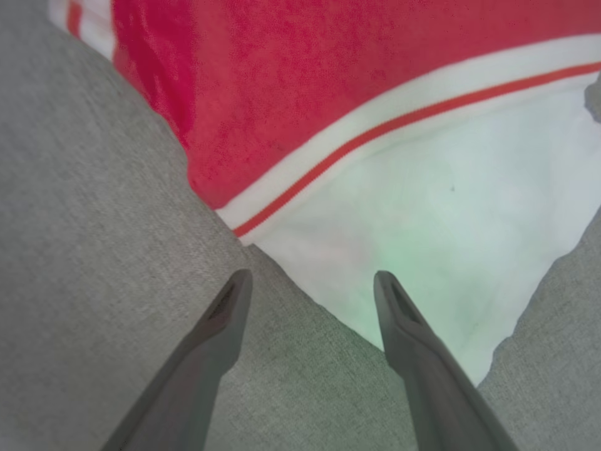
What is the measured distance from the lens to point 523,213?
0.12m

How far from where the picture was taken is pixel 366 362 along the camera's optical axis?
134 mm

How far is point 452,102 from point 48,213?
0.515 feet

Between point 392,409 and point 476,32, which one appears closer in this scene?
point 476,32

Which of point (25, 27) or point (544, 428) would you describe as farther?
point (544, 428)

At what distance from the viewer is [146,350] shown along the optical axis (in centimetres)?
12.6

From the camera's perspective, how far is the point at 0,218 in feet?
0.38

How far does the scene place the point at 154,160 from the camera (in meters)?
0.12

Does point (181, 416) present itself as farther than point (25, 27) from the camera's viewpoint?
No

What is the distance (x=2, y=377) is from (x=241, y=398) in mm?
98

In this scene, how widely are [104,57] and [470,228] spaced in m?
0.15

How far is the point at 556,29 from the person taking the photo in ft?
0.35

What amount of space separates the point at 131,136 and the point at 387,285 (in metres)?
0.11

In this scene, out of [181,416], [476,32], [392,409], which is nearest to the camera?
[181,416]

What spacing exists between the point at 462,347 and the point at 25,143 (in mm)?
190

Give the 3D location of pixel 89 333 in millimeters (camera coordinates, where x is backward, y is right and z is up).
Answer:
(-124, -84, -43)

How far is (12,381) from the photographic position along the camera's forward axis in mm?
124

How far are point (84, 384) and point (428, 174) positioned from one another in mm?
161

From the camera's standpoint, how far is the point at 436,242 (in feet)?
0.40

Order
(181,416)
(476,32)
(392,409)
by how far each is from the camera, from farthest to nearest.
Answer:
(392,409) → (476,32) → (181,416)

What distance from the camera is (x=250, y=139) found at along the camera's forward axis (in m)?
0.11

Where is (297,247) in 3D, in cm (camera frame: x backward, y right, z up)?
(-12.0, -0.1, -0.9)

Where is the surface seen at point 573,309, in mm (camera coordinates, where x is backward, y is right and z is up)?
(-143, 131, -41)
